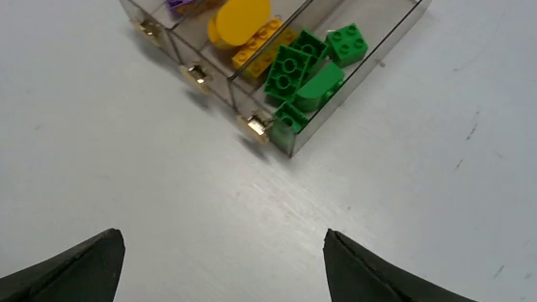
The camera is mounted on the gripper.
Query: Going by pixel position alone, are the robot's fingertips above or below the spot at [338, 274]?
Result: The robot's fingertips appear above the spot at [338, 274] in the camera image.
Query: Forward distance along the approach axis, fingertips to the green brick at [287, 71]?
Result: 0.244 metres or so.
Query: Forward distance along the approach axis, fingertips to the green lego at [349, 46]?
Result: 0.270 metres or so.
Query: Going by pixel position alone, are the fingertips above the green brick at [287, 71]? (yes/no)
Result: No.
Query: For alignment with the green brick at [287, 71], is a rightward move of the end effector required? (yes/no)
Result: yes
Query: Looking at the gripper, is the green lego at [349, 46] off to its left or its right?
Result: My answer: right.
